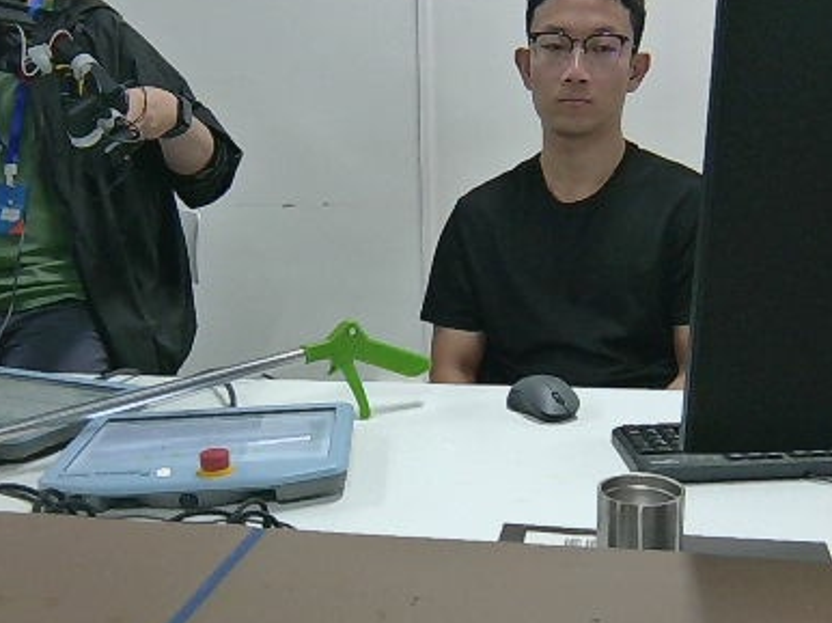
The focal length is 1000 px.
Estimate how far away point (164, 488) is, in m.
0.92
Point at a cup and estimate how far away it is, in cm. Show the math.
Location: (641, 505)
Opposite edges: (598, 510), (682, 510)
Span in pixels = 682 - 598 = 84 px
Real span ~ 5.4 cm
Distance from the camera = focal length * real span / span in pixels = 1000 * 5.4 / 84 = 64.3 cm
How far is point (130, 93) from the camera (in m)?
1.58
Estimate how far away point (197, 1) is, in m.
2.46
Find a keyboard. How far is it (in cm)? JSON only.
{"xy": [649, 449], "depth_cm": 102.2}
